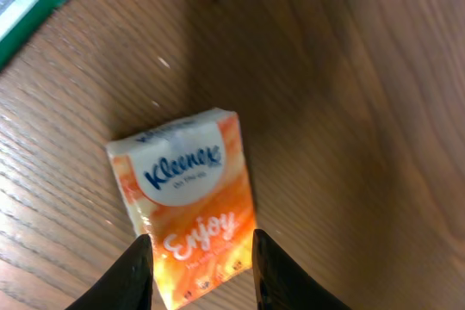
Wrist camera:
How far left/right must the TCP travel to sit in line with the orange Kleenex tissue pack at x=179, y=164?
left by 0.6 centimeters
Give me the range from the camera to the orange Kleenex tissue pack.
A: 5.4 centimeters B: 10.4 centimeters C: 20.0 centimeters
B
